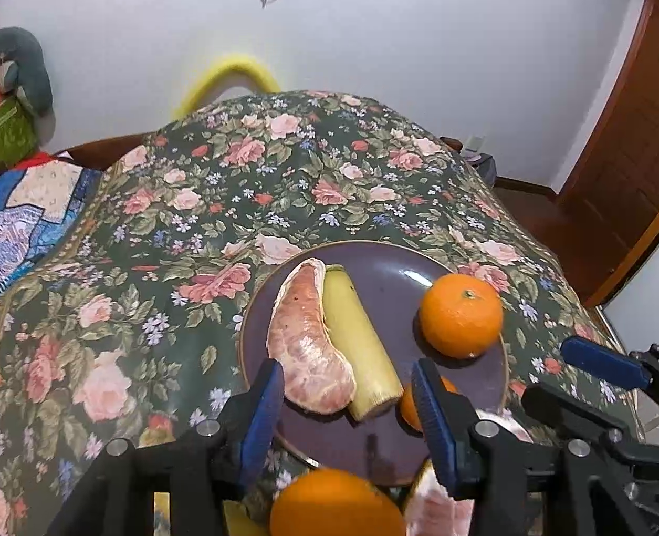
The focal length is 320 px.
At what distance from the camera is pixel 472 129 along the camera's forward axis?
1.52 m

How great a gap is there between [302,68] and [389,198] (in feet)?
3.55

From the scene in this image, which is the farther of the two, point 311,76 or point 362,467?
point 311,76

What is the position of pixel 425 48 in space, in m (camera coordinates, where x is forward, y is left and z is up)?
(1.155, -0.406, 0.991)

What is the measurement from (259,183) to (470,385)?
0.34 m

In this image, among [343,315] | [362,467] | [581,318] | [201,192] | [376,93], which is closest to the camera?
[362,467]

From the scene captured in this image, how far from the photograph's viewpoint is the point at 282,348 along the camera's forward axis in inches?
7.52

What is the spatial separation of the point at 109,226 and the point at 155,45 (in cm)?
109.6

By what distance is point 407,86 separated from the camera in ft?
4.26

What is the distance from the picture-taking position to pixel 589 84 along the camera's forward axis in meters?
1.28

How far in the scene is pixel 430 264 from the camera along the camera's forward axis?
0.27 m

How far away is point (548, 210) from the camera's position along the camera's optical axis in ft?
6.03

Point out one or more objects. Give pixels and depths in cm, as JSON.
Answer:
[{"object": "dark purple plate", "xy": [391, 272], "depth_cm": 27.0}, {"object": "large orange", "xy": [337, 528], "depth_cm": 9.8}, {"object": "bigger orange", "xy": [459, 315], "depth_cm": 20.3}]

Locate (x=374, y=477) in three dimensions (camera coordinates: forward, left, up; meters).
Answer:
(0.153, -0.024, -0.118)

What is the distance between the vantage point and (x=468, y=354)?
0.683ft

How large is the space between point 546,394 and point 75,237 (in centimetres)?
52.3

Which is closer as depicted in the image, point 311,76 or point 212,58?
point 212,58

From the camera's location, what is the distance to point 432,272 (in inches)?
10.48
